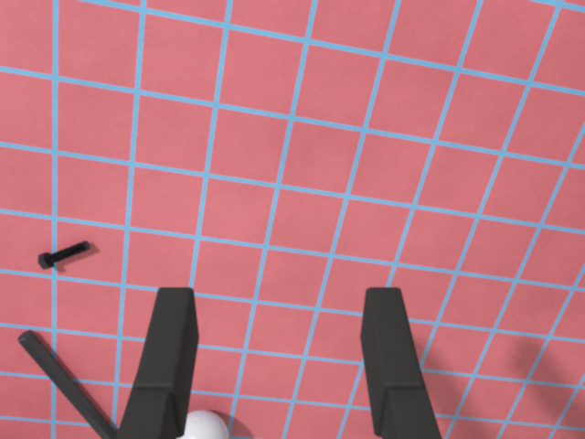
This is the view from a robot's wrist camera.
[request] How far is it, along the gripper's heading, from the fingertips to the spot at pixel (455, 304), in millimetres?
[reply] 92 mm
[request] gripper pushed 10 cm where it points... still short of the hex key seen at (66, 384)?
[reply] nope
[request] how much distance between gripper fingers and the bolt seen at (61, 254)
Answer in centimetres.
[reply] 13.2 cm
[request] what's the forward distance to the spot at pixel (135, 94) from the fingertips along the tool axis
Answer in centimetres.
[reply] 10.0 cm
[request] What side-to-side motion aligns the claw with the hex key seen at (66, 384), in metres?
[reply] left 0.097 m
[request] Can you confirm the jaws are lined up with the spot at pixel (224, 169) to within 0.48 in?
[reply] nope
